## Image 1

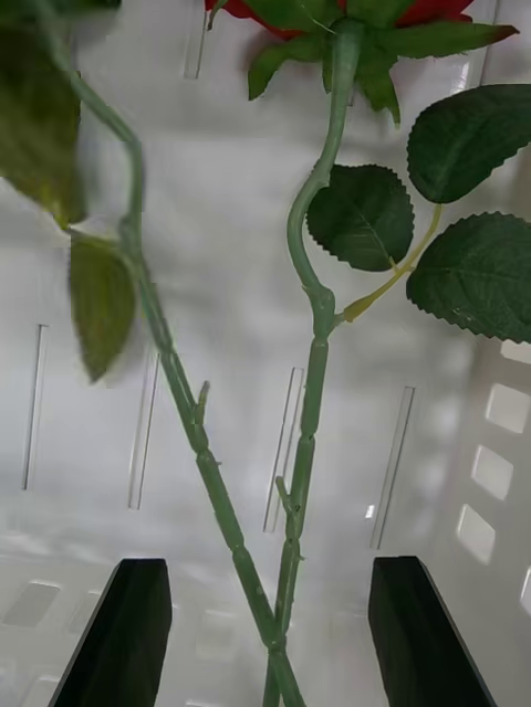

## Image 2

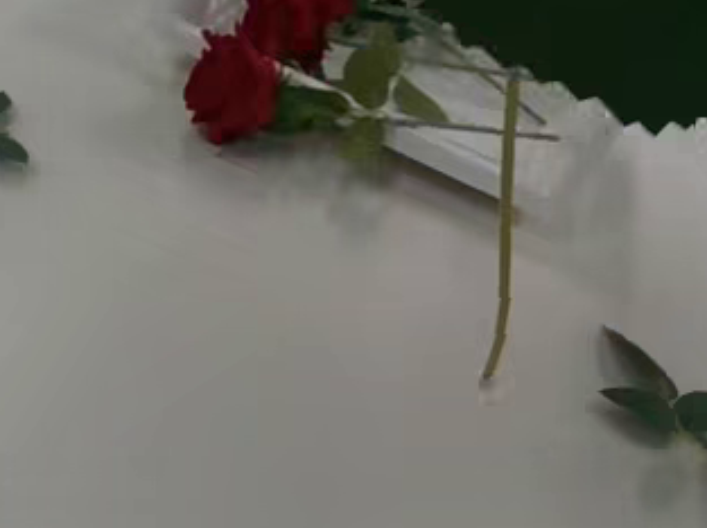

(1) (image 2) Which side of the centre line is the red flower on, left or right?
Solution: Left
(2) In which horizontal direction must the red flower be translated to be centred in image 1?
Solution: Left
